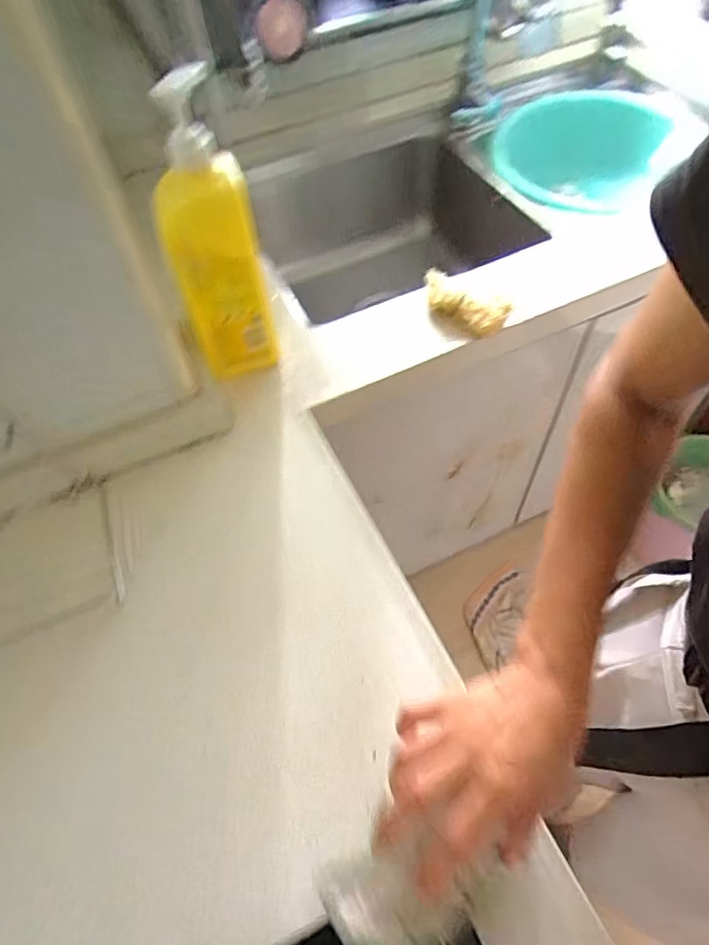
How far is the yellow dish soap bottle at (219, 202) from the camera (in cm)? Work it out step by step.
Opposite edges: (172, 69), (238, 377)
Real size ≈ 30.7 cm
Size in pixels = √((238 - 172)² + (377 - 69)²) = 315 px
Focal length ≈ 540 px
Distance = focal length × real size / size in pixels = 540 × 30.7 / 315 = 52.6 cm
